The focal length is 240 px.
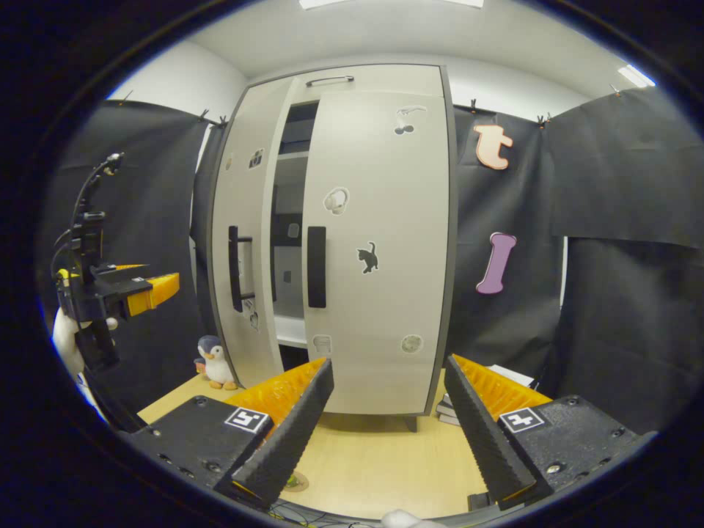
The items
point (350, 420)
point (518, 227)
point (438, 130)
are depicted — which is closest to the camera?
point (438, 130)

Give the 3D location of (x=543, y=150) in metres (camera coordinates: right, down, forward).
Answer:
(0.885, -0.644, 0.720)

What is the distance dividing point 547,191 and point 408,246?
934 mm

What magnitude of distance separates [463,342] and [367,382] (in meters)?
0.687

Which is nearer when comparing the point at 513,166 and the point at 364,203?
the point at 364,203

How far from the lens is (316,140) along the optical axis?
1.274 feet

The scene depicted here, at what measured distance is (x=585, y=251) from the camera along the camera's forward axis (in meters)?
0.569

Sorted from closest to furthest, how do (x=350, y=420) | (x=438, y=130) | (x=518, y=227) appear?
1. (x=438, y=130)
2. (x=350, y=420)
3. (x=518, y=227)

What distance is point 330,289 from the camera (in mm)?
415

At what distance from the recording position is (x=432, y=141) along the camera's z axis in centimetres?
35.4

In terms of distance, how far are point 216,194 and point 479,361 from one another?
125.4cm

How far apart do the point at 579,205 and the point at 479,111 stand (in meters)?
0.680

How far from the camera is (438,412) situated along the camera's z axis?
1.788ft

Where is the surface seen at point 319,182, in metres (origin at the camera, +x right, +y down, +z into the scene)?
(-0.062, -0.165, 0.396)

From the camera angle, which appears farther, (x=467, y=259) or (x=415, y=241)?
(x=467, y=259)

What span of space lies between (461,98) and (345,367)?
1.329 m

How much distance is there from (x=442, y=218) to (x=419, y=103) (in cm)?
27.7

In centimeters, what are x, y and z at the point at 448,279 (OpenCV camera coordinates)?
(16.8, 3.1, 38.6)

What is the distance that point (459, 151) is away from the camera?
83.0 centimetres

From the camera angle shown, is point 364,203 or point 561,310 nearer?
point 364,203

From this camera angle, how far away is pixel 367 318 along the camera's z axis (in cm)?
41.5

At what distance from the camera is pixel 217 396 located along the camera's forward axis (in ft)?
1.985

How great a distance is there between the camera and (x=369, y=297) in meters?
0.409
